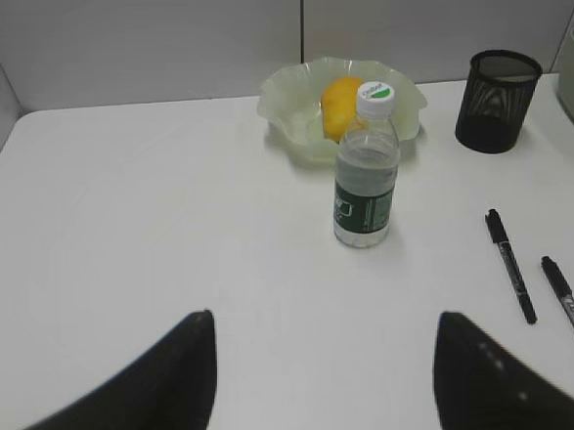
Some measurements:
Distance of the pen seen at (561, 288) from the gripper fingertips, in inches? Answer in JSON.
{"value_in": 16.2}
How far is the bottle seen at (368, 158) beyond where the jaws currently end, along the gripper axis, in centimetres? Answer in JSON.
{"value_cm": 31.4}
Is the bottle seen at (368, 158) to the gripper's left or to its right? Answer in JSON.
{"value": "right"}
